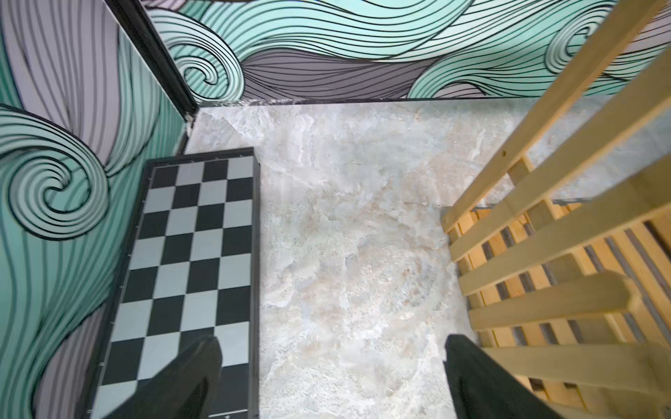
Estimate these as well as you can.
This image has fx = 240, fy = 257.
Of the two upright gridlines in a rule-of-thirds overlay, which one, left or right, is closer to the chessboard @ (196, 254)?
left
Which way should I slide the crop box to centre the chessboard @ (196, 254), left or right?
left
